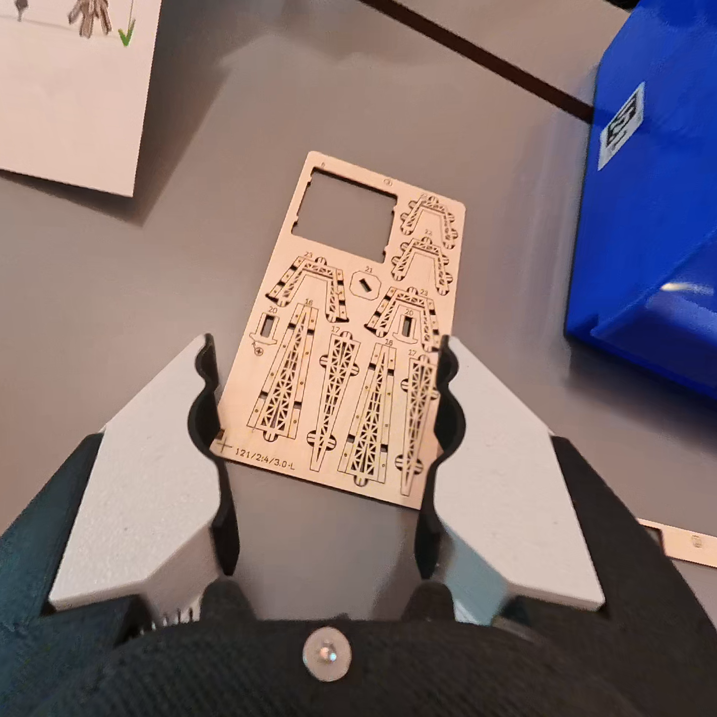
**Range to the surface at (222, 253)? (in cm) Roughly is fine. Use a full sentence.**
The photo places the surface at (222, 253) at a depth of 18 centimeters.

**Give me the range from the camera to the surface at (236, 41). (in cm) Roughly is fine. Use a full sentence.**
Along the camera's viewing axis, the surface at (236, 41) is 24 centimeters out.

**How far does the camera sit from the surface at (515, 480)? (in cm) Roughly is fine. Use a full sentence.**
The range from the camera to the surface at (515, 480) is 8 centimeters.

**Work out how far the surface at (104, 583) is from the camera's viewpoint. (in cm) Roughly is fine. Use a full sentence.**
The camera is separated from the surface at (104, 583) by 6 centimeters.

